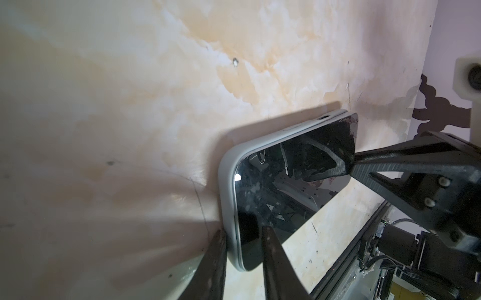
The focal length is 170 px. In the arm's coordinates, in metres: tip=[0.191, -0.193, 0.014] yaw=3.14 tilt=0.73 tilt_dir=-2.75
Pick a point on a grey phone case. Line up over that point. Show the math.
Grey phone case: at (227, 169)
Where the gripper would land: (242, 240)
Offset right in the picture ~ -0.008 m
Offset up in the picture ~ 0.041 m
Picture right, in the arm's axes = (cos(yaw), sin(yaw)) = (cos(3.14), sin(3.14)) = (-1.000, 0.002)
Picture up, in the arm's axes = (-sin(yaw), cos(yaw)) = (-0.002, -1.000)
Move = offset right * picture right + offset up * picture up = -0.008 * (-1.000, 0.002) + 0.041 * (-0.002, -1.000) = (0.008, -0.041) m
Goal = tip + move = (0.191, -0.193) + (0.008, -0.041) = (0.199, -0.234) m
Length of the move = sqrt(0.008**2 + (-0.041)**2) = 0.042 m
Lined up before moving (within 0.02 m)? 0.042 >= 0.02, so no
